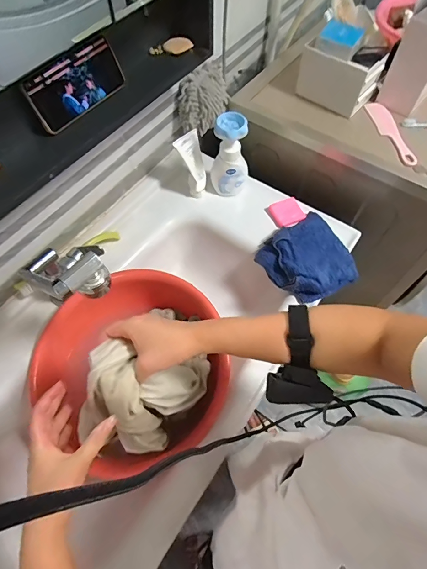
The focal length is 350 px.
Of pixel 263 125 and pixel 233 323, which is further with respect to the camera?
pixel 263 125

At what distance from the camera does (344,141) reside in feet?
2.625

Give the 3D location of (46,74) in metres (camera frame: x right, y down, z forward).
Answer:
(-0.240, -0.301, 0.501)

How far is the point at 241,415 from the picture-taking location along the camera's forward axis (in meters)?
0.612

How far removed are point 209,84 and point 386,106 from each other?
0.443 metres

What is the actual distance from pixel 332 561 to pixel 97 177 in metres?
0.719

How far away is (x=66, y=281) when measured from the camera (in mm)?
436

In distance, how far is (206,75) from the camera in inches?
31.24

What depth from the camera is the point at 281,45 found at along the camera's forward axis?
3.362 ft

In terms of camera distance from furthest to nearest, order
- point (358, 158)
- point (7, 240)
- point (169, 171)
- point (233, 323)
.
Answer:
point (169, 171) > point (358, 158) > point (7, 240) > point (233, 323)

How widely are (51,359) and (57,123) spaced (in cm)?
43.0

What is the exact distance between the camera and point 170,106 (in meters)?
0.815

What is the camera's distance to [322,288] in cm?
70.7

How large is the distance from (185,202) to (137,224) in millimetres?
134

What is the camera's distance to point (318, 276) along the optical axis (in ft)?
2.346

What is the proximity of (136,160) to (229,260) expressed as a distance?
0.315 metres

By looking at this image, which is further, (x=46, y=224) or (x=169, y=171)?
(x=169, y=171)

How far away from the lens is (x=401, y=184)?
754mm

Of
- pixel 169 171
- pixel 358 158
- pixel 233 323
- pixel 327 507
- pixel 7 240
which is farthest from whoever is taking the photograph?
pixel 169 171

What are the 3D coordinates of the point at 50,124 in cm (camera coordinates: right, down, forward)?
(-24.4, -24.0, 52.5)

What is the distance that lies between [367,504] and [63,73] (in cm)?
63.8

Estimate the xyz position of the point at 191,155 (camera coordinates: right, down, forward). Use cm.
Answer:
(-5.0, -28.9, 78.4)

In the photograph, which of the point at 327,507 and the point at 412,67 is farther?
the point at 412,67
